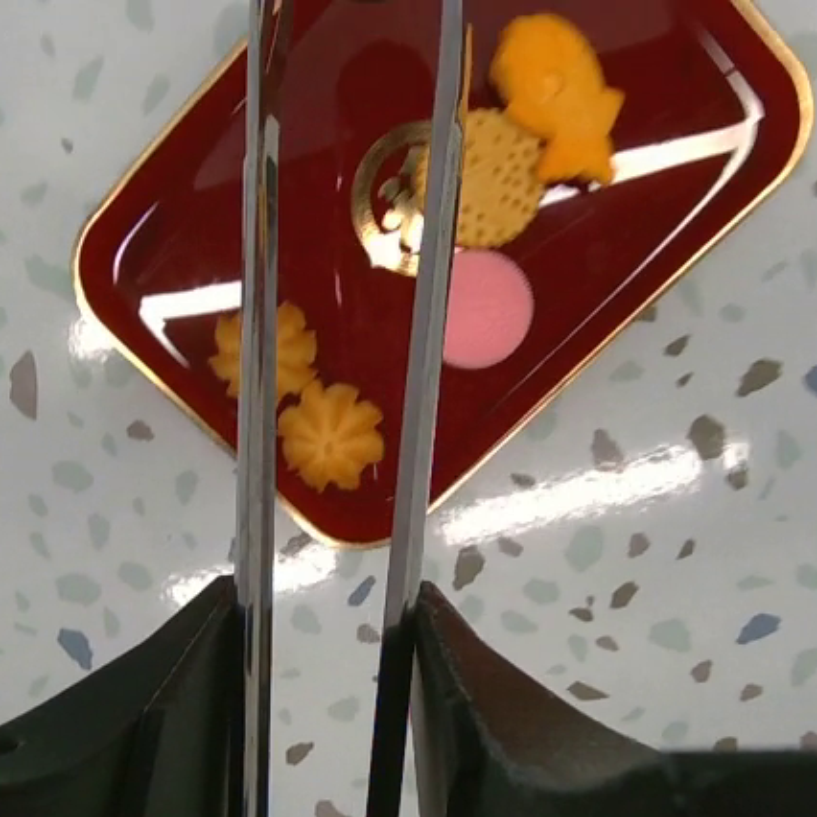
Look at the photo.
What is the depth gap between the gripper fingertips and the pink cookie located at (490, 288), along the approach direction only in cm? Leave out the unit. 15.7
The tray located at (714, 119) right of the gripper? Yes
My fingers vs the pink cookie located at (490, 288): how far apart, left to right in cm? Leave out the unit. Count right as positive. +5.6
Tell me whether the jaws would still fall short of the orange flower-shaped cookie located at (330, 440) once pushed 6 cm along their axis. Yes
